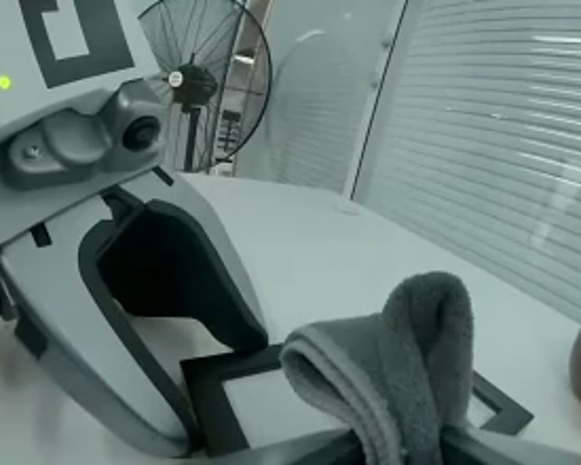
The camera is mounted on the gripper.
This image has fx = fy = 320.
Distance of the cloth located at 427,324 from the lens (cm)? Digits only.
9.8
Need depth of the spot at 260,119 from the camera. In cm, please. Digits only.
138.2
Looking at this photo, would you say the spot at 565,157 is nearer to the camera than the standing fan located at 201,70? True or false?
true
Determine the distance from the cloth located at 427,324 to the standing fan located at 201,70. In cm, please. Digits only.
147.8
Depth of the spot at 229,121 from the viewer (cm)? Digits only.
239.2
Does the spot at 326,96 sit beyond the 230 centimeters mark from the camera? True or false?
false
